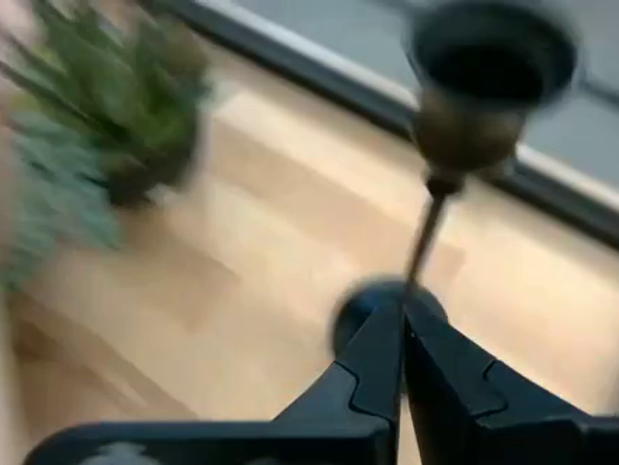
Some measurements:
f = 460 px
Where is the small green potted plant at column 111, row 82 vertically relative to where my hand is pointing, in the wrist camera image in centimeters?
5.6 cm up.
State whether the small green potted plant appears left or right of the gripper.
Left.
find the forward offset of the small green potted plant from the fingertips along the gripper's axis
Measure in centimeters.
~12.5 cm.
